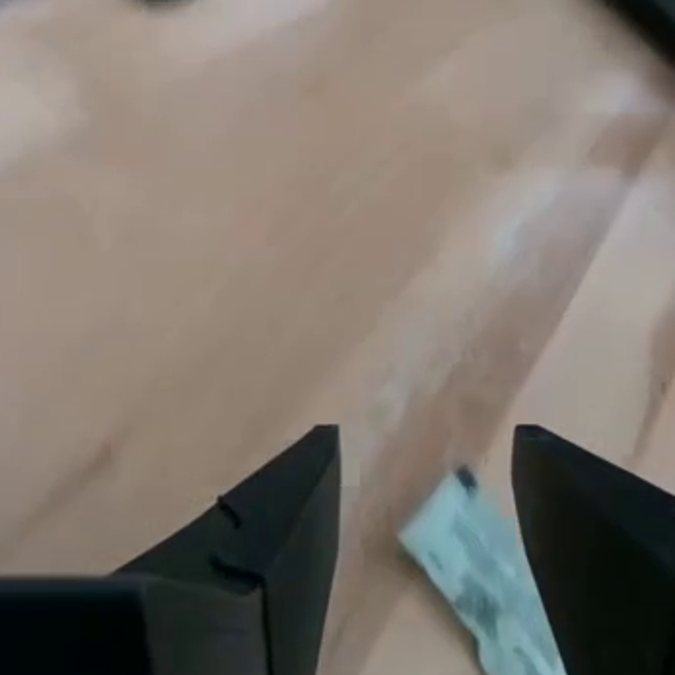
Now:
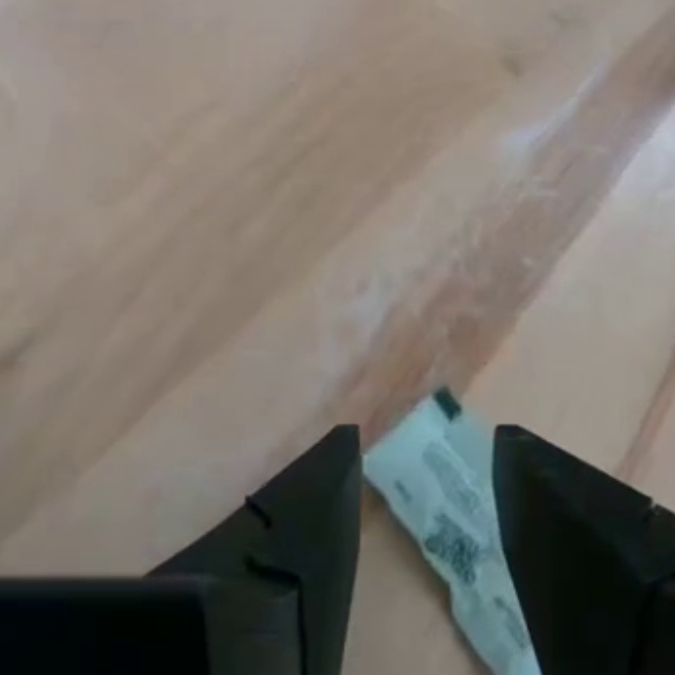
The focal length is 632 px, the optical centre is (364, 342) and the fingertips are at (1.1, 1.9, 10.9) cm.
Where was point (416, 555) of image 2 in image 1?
[449, 615]
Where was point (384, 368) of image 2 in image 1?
[412, 447]
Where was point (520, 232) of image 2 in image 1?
[513, 315]
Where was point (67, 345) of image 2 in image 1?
[149, 444]
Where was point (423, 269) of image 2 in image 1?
[435, 355]
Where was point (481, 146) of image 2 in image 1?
[477, 238]
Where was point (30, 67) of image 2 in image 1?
[101, 187]
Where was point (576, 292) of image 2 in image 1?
[563, 368]
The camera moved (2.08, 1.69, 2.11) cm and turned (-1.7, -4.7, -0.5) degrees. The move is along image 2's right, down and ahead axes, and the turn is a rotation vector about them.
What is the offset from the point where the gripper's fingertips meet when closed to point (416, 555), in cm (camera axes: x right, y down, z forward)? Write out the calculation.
In image 1: (449, 615)
Lens distortion: small
With the camera's turn undone = (449, 615) rotated by (1.7, 4.7, 0.5) degrees = (499, 598)
Parallax in x = 499 - 416 = 83 px
Pixels from centre = 499 - 364 = 135 px
Depth = (focal length · move right - pixels from centre · move ahead) / parallax = (632 · 2.08 - 135 · 2.11) / 83 = (1314.56 - 284.85) / 83 = 1029.71 / 83 = 12.4 cm
Right of the camera = (x - centre x) · depth / focal length = (416 - 364) · 12.4 / 632 = 1.0 cm
Down from the camera = (y - centre y) · depth / focal length = (555 - 342) · 12.4 / 632 = 4.2 cm
From the fingertips = (right, down, depth) - fingertips = (1.0, 4.2, 12.4) - (1.1, 1.9, 10.9) = (-0.1, 2.3, 1.5) cm
Between the fingers? no
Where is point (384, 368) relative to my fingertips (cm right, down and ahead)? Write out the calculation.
In image 1: (412, 447)
Lens distortion: small
With the camera's turn undone = (412, 447) rotated by (1.7, 4.7, 0.5) degrees = (463, 429)
Parallax in x = 463 - 384 = 79 px
Pixels from centre = 463 - 364 = 99 px
Depth = (focal length · move right - pixels from centre · move ahead) / parallax = (632 · 2.08 - 99 · 2.11) / 79 = (1314.56 - 208.89) / 79 = 1105.67 / 79 = 14.0 cm
Right of the camera = (x - centre x) · depth / focal length = (384 - 364) · 14.0 / 632 = 0.4 cm
Down from the camera = (y - centre y) · depth / focal length = (368 - 342) · 14.0 / 632 = 0.6 cm
From the fingertips = (right, down, depth) - fingertips = (0.4, 0.6, 14.0) - (1.1, 1.9, 10.9) = (-0.7, -1.3, 3.1) cm
Between the fingers? no
